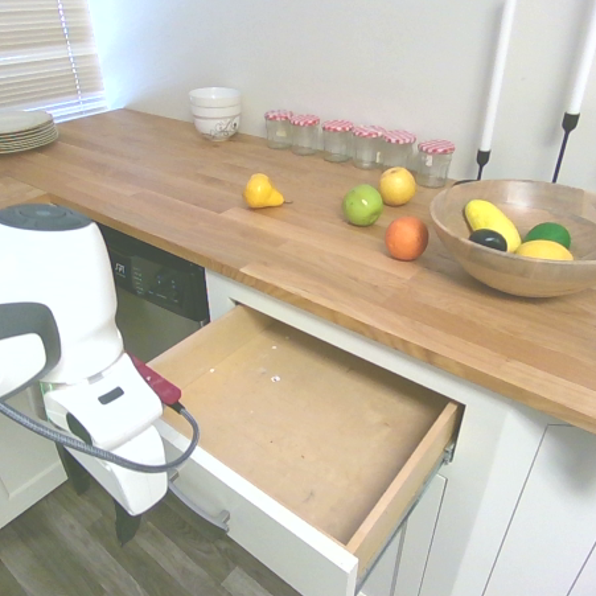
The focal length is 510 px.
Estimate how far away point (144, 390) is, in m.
0.44
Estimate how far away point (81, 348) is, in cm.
40.7
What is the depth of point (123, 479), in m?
0.41
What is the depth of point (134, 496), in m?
0.43
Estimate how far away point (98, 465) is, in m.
0.45
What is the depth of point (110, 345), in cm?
43.0
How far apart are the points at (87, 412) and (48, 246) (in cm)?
13.7
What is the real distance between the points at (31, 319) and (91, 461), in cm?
17.3
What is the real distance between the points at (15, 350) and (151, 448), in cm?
14.2
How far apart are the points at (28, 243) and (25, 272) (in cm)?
2.0
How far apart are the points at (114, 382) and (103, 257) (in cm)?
10.8
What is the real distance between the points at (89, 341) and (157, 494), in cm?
14.9
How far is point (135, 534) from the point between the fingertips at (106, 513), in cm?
4.9
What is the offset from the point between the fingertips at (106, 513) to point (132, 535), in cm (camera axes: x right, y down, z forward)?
3.7, 1.0, -3.0
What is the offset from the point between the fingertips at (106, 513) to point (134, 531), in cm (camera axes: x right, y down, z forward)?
3.9, 0.5, -3.2
